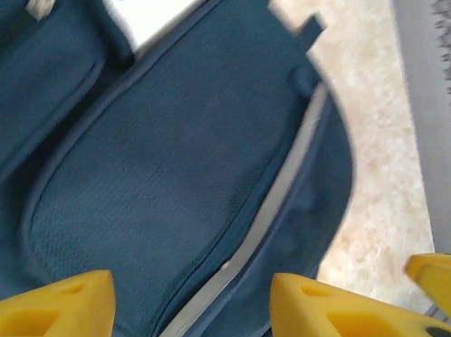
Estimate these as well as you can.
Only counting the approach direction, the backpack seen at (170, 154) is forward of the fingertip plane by 4.5 inches.
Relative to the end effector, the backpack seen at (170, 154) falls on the left.
